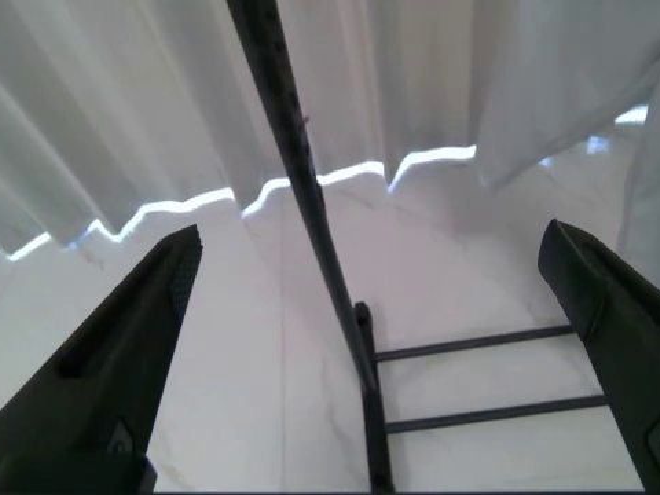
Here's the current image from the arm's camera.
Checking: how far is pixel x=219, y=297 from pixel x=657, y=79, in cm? As the crow flies, pixel x=219, y=297 to pixel x=657, y=79 is 90.8 centimetres.
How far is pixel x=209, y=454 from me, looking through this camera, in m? Looking through the camera, pixel x=209, y=454 is about 0.827 metres away.
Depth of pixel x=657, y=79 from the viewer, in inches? Seen from the camera, pixel x=657, y=79 lies at a depth of 17.7 inches.
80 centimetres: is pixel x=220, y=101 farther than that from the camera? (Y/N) Y
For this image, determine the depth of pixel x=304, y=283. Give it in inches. The z-distance from the camera to pixel x=304, y=283 is 41.3 inches.
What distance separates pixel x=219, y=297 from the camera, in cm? Measured from the camera, pixel x=219, y=297 is 107.0 centimetres away.
